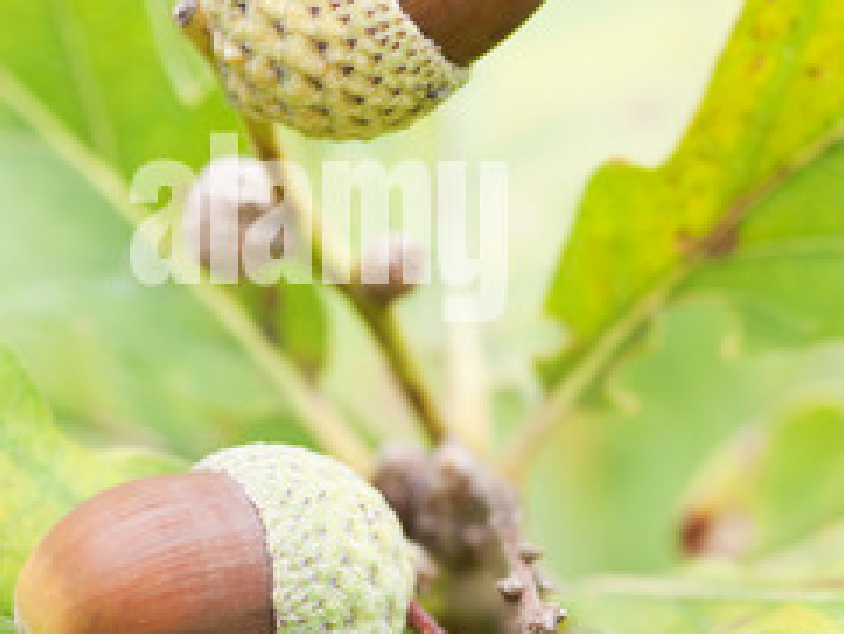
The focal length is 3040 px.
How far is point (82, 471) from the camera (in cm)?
21.0
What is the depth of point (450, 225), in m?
0.279
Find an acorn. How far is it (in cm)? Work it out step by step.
Pixel: (222, 590)
Edges: (15, 614), (411, 565)
Size in the image = sqrt((411 - 15)^2 + (614 - 565)^2) = 399 px
True size ≈ 2.5 cm
Distance = focal length * true size / size in the image = 3040 * 2.5 / 399 = 19.0 cm
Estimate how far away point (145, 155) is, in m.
0.242
